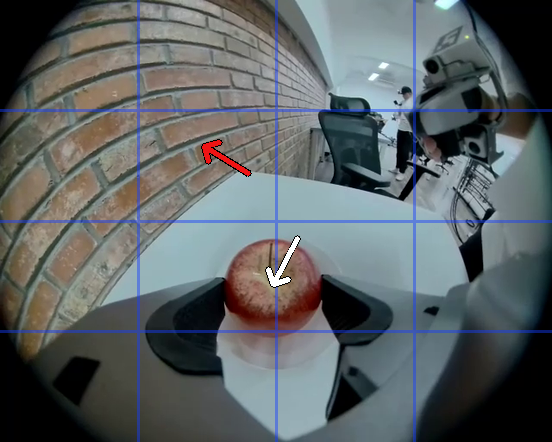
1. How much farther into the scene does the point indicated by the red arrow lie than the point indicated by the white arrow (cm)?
19.3
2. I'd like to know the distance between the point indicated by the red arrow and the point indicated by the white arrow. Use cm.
32.8
